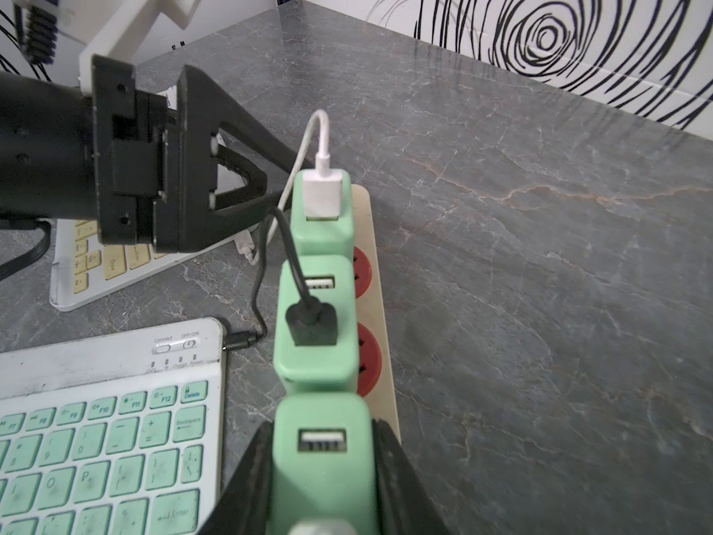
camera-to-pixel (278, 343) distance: 8.6 cm
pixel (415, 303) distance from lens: 18.7 cm
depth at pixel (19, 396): 14.7 cm
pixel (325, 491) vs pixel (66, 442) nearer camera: Pixel (325, 491)
